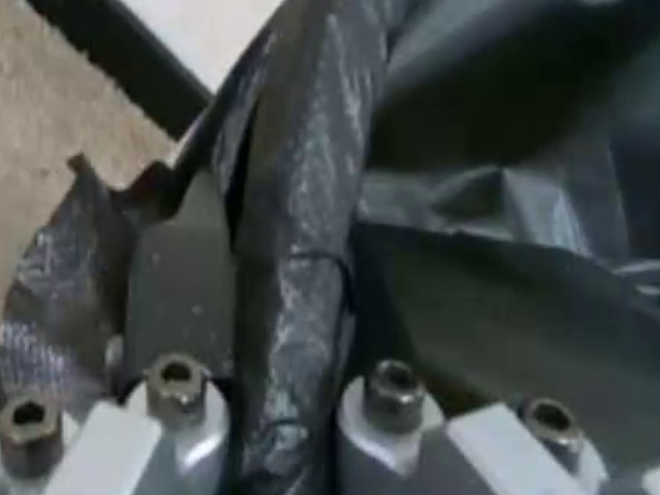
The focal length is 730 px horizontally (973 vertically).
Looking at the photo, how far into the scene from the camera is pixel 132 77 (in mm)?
620

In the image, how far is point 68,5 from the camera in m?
0.580

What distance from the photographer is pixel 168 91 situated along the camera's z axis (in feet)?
2.065

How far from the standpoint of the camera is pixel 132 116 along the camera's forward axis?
626 millimetres

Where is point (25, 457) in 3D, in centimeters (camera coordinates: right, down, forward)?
(-3.8, 2.0, 8.7)

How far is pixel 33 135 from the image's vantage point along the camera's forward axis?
1.747 ft

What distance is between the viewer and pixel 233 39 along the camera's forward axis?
603 mm

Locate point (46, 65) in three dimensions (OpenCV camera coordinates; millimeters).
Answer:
(-233, -113, 566)

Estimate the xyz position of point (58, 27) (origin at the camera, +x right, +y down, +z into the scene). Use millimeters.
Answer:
(-232, -143, 590)

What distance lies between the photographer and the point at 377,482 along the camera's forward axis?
0.333 ft

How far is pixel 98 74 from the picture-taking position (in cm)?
61.0

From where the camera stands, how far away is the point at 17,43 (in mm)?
549
